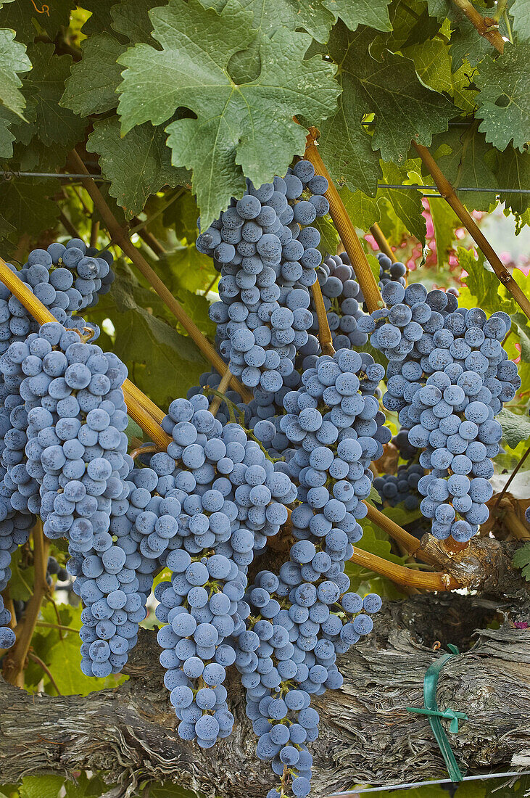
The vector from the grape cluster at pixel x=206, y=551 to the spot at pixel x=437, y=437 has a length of 6.6in.
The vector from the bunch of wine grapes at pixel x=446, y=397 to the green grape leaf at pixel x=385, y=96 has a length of 8.5in.
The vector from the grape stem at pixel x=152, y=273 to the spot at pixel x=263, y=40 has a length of 8.6in.
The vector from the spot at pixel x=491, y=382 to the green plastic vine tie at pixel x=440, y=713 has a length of 8.8in.
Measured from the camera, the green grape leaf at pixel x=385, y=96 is 28.6in away.
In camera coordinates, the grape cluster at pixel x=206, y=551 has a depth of 25.3in.
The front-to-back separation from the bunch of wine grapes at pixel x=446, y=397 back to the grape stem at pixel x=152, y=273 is 4.8in.
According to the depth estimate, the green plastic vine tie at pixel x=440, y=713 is 27.8in from the camera.
